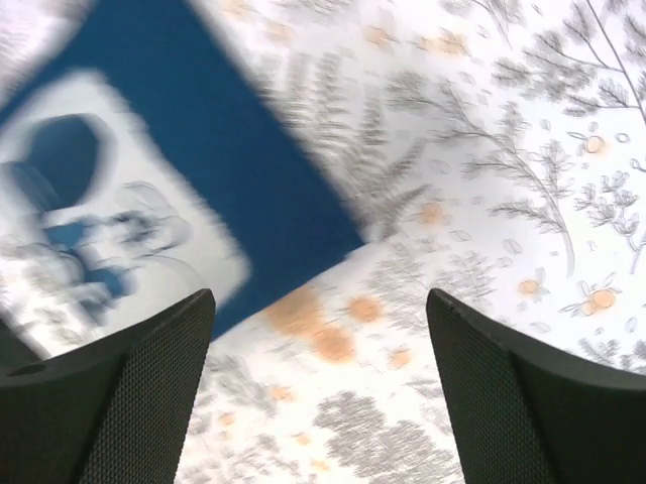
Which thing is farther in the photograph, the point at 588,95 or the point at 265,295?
the point at 265,295

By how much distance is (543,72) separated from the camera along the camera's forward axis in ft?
0.687

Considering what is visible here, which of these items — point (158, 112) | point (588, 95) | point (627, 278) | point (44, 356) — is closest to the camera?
point (588, 95)

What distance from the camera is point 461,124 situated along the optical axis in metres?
0.227

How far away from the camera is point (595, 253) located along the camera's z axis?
23.1 cm

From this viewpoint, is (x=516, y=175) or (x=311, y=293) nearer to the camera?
(x=516, y=175)

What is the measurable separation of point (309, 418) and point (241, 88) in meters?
0.252

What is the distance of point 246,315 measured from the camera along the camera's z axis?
30.0 cm

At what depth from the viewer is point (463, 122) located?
0.742 ft

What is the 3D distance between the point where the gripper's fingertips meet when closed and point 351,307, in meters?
0.134

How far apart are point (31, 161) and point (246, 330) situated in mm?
212

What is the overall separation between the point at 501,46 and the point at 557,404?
204 millimetres

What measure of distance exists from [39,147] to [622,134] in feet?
1.267

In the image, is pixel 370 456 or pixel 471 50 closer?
pixel 471 50

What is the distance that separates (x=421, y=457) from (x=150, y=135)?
31.1 centimetres

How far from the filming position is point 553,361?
0.081 metres

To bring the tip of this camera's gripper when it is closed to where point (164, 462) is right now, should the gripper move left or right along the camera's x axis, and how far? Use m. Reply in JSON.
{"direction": "left", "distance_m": 0.041}

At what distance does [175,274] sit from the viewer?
0.306 metres

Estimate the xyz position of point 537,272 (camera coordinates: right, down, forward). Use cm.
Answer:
(13.2, 1.6, 24.2)

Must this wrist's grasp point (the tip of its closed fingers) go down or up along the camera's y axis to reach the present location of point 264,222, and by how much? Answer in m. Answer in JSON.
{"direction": "up", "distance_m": 0.036}

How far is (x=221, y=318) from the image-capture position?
30.6 cm

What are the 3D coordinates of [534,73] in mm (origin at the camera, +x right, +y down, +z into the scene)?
(113, -93, 211)

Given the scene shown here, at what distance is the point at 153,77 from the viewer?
10.11 inches

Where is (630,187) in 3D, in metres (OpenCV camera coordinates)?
(0.170, -0.033, 0.217)

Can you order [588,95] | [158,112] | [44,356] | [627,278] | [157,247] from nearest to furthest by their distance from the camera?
[588,95] < [627,278] < [158,112] < [157,247] < [44,356]

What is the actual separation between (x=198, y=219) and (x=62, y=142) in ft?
0.392

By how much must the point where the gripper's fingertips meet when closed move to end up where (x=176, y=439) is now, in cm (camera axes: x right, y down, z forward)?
(-4.1, 3.6, -3.6)
